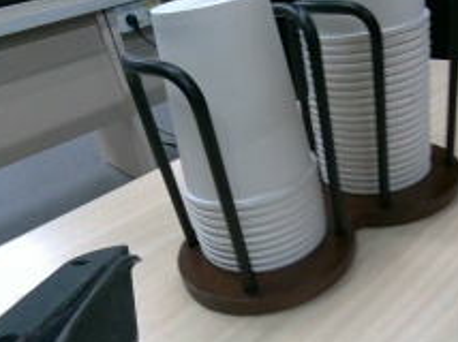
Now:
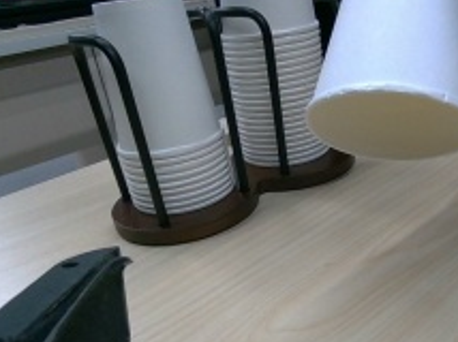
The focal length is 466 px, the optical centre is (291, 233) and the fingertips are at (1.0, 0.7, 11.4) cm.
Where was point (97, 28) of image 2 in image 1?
[162, 49]
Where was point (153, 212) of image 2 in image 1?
[233, 269]
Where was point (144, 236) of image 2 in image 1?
[228, 304]
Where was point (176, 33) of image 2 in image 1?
[265, 46]
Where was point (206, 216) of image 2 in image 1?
[301, 277]
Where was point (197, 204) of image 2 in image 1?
[288, 258]
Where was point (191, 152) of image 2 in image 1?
[282, 200]
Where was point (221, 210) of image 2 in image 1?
[318, 268]
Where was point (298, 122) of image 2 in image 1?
[404, 141]
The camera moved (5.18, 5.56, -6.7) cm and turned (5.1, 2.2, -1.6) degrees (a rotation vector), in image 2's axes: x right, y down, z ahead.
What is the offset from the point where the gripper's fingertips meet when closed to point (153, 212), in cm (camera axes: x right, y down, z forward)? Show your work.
In image 1: (233, 269)
Lens distortion: small
With the camera's turn undone = (233, 269) rotated by (-5.1, -2.2, 1.6) degrees = (212, 310)
Parallax in y = 310 - 212 = 98 px
Pixels from centre = 310 - 233 = 77 px
Depth = (focal length * move down - pixels from centre * move ahead) / parallax = (466 * 5.56 - 77 * (-6.7)) / 98 = (2590.96 - (-515.9)) / 98 = 3106.86 / 98 = 31.7 cm
Right of the camera = (x - centre x) * depth / focal length = (153 - 291) * 31.7 / 466 = -9.4 cm
Down from the camera = (y - centre y) * depth / focal length = (212 - 233) * 31.7 / 466 = -1.4 cm
Offset = (right, down, depth) - fingertips = (-9.4, -1.4, 31.7) - (1.0, 0.7, 11.4) = (-10.4, -2.1, 20.3) cm
Between the fingers? no
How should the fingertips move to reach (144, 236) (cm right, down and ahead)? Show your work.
In image 1: (228, 304)
Lens distortion: small
With the camera's turn undone = (228, 304) rotated by (-5.1, -2.2, 1.6) degrees = (206, 346)
Parallax in y = 346 - 236 = 110 px
Pixels from centre = 346 - 233 = 113 px
Depth = (focal length * move down - pixels from centre * move ahead) / parallax = (466 * 5.56 - 113 * (-6.7)) / 110 = (2590.96 - (-757.1)) / 110 = 3348.06 / 110 = 30.4 cm
Right of the camera = (x - centre x) * depth / focal length = (144 - 291) * 30.4 / 466 = -9.6 cm
Down from the camera = (y - centre y) * depth / focal length = (236 - 233) * 30.4 / 466 = 0.2 cm
Offset = (right, down, depth) - fingertips = (-9.6, 0.2, 30.4) - (1.0, 0.7, 11.4) = (-10.6, -0.5, 19.0) cm
Between the fingers? no
